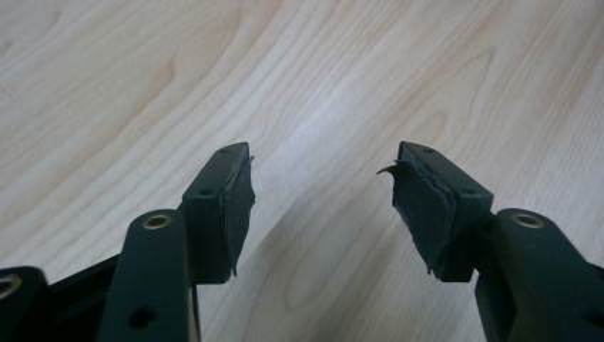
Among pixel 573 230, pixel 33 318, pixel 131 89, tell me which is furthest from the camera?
pixel 131 89

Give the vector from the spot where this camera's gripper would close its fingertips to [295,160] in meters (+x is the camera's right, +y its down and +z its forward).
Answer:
(-0.013, -0.007, 0.023)

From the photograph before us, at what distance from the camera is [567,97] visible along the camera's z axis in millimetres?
139

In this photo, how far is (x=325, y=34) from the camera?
17.0cm

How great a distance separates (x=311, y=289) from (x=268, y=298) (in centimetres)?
1.5

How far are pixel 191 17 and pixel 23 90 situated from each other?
10.0 cm

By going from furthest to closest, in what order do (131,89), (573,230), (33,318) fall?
(131,89) > (573,230) > (33,318)

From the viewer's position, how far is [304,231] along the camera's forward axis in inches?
4.70

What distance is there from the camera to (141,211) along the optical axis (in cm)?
12.8

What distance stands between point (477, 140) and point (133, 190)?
0.150 meters

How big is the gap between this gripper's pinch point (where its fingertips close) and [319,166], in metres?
0.021

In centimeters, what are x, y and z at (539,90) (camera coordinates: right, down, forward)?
(11.0, -3.7, 14.2)

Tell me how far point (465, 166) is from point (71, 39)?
0.227 metres

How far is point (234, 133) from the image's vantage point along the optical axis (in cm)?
14.3

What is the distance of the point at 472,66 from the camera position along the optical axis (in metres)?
0.151

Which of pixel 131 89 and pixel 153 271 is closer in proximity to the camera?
pixel 153 271

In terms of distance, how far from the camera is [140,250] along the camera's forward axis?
63 millimetres

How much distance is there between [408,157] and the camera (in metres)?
0.094

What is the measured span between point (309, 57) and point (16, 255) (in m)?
0.156

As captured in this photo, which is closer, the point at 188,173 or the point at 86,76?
the point at 188,173

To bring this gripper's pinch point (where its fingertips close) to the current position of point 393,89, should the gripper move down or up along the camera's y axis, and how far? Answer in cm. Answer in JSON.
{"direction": "up", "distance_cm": 4.1}

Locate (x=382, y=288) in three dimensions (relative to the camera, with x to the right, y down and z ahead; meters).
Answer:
(0.028, 0.041, 0.108)

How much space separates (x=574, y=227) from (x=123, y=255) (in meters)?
0.145

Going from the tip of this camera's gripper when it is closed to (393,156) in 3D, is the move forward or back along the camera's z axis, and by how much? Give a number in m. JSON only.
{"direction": "forward", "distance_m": 0.020}

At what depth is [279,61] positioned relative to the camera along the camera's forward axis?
16.2 cm

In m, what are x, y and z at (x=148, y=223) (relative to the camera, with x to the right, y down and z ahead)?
(-0.036, 0.012, 0.072)

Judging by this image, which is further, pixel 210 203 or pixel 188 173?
pixel 188 173
